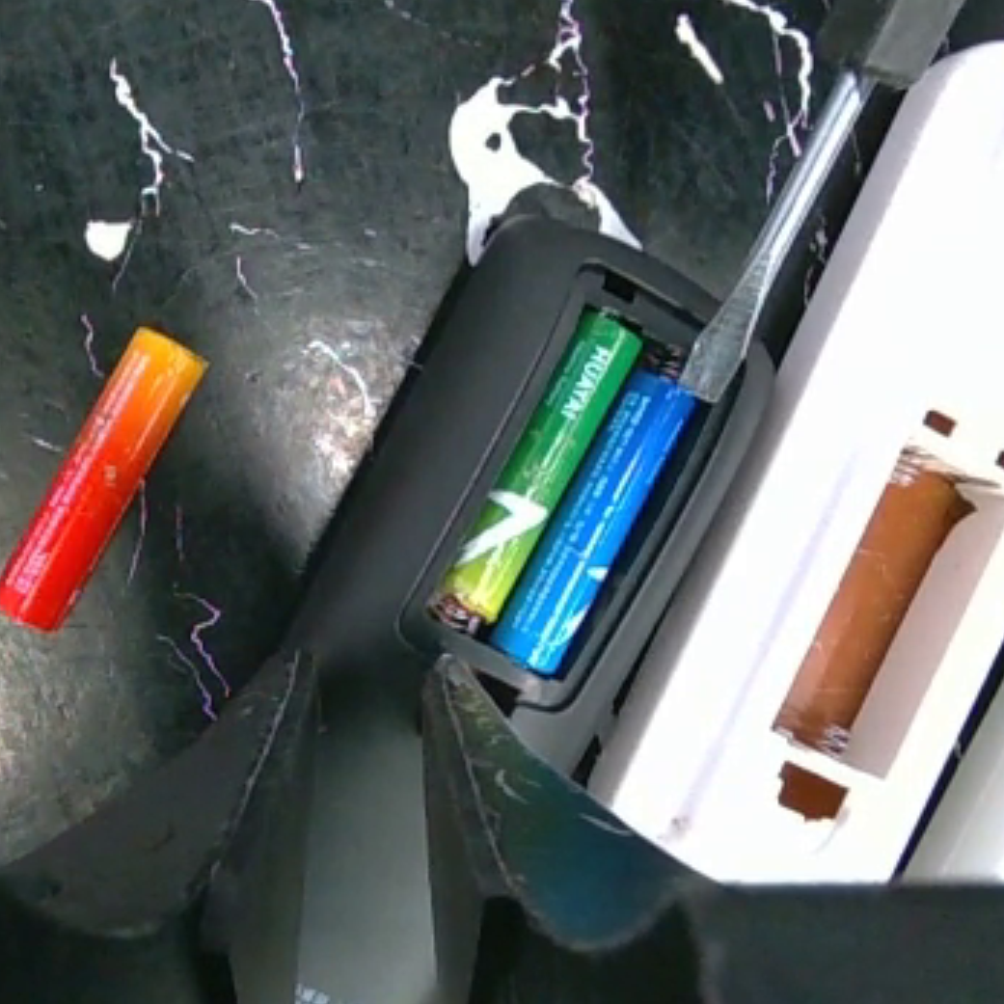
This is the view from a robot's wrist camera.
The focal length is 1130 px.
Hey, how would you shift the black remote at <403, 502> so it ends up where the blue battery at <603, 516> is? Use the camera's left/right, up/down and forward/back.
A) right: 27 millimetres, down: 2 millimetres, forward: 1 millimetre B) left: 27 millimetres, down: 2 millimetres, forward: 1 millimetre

A

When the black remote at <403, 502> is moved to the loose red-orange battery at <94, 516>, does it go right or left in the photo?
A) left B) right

A

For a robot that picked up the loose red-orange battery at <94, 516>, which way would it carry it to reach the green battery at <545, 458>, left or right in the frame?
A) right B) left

A

